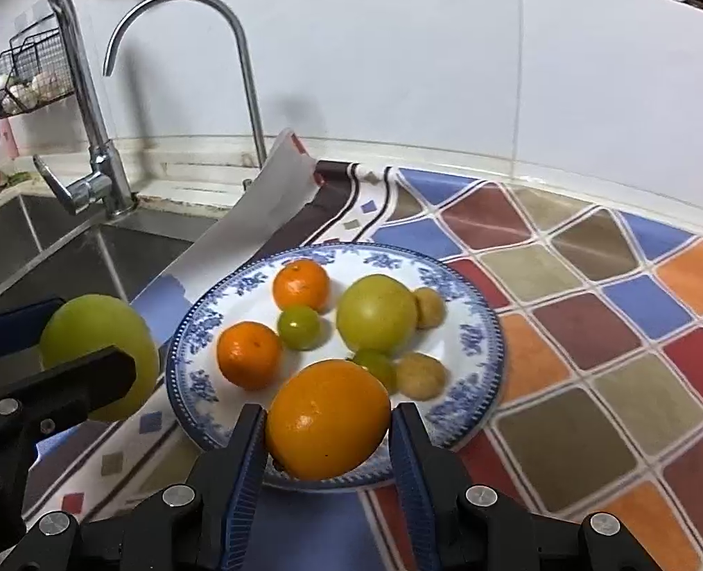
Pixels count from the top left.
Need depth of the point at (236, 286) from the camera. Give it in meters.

0.327 meters

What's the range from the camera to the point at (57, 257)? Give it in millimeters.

468 millimeters

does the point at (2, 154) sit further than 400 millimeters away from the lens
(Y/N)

Y

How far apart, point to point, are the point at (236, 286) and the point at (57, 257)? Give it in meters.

0.332 meters

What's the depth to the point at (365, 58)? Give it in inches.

15.0 inches

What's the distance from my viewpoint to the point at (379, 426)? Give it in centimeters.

11.3 centimeters

